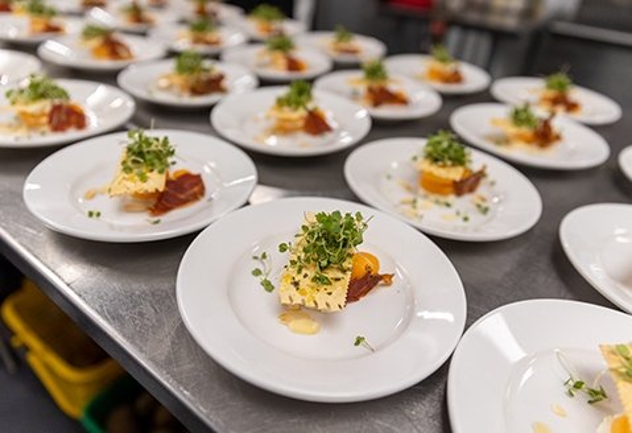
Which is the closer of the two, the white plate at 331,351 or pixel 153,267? the white plate at 331,351
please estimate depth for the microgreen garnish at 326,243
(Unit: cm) 64.6 centimetres
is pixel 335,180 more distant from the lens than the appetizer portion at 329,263 yes
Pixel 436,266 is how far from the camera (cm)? 67.3 centimetres
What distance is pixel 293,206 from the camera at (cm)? 74.7 centimetres
